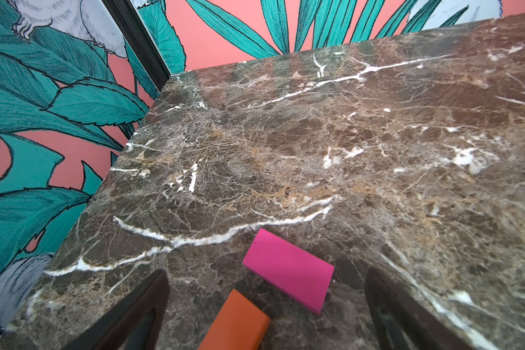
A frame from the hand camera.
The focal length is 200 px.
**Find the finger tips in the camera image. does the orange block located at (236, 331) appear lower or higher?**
lower

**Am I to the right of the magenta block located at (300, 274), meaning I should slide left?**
no

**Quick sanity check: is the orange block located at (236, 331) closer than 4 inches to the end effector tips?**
yes

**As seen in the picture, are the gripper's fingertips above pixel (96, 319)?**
yes

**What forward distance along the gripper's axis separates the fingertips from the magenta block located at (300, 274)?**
1.1 inches

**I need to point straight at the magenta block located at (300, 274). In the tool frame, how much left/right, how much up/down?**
right by 1.0 inches / down by 1.4 inches

